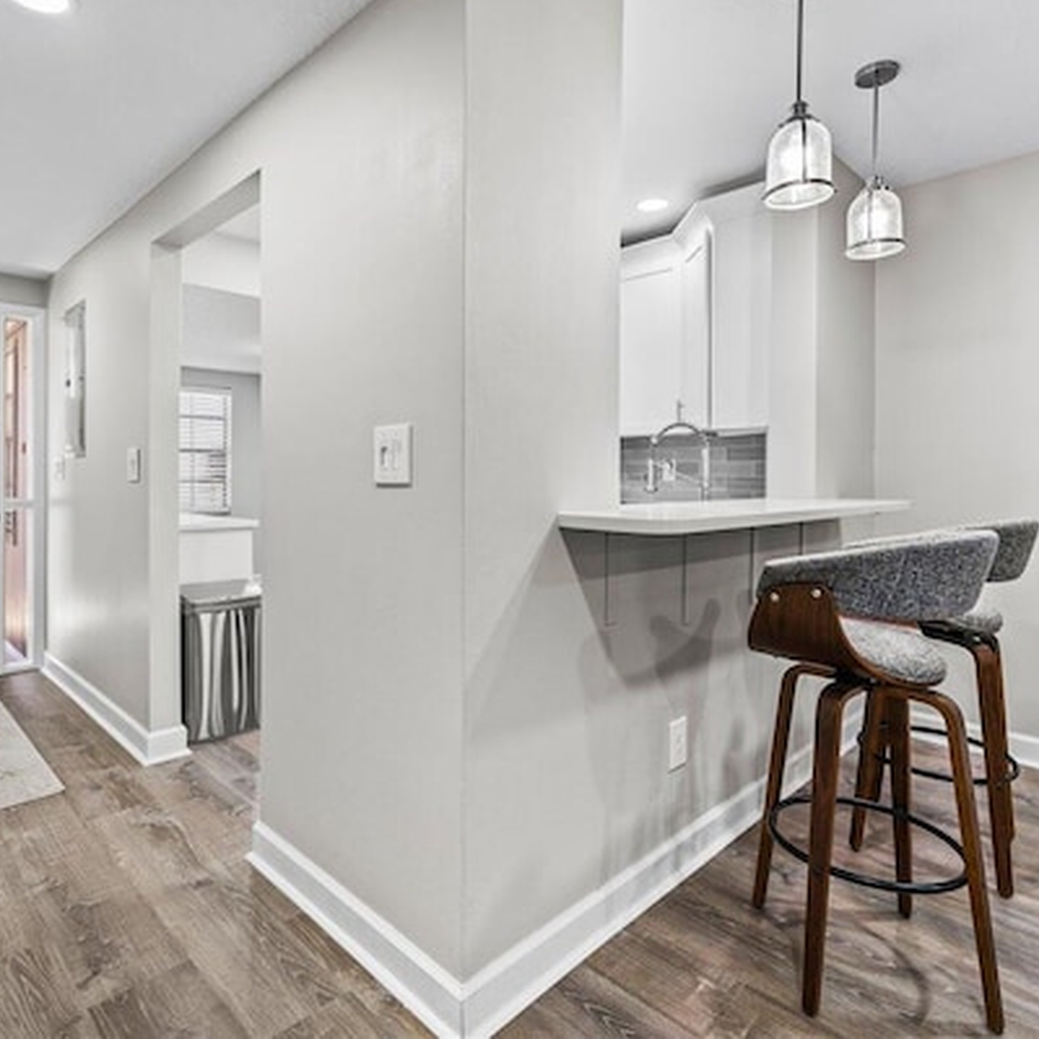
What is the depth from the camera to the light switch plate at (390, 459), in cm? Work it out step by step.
Opposite edges: (392, 423), (392, 488)
Physical size across the line of sight ~ 14.3 cm
Size in pixels = 488 - 423 = 65 px
Focal length ~ 750 px
Distance from the camera = focal length * physical size / size in pixels = 750 * 14.3 / 65 = 165.0 cm
